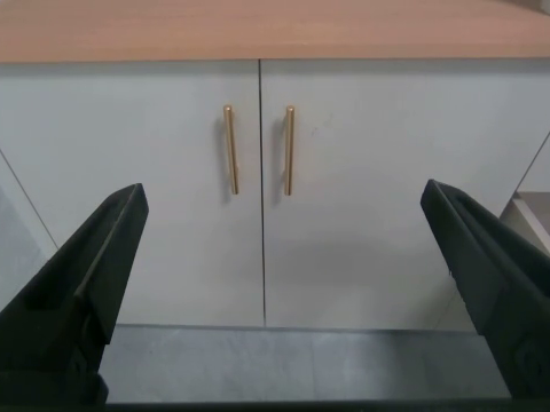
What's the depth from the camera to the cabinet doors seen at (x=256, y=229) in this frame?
The depth is 0.645 m.
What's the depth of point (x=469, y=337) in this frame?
The depth is 0.974 m.
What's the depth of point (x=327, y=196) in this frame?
The depth is 0.593 m.
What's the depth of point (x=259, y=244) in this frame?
The depth is 0.672 m.
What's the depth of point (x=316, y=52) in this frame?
The depth is 0.425 m.
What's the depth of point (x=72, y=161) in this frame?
The depth is 0.543 m.
